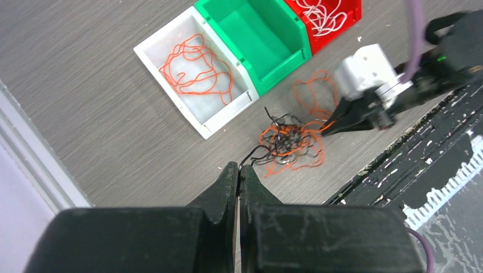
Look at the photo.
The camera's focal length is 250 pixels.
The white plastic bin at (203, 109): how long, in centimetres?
18.4
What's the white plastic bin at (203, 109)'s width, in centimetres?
12.0
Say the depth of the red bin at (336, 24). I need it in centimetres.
41.8
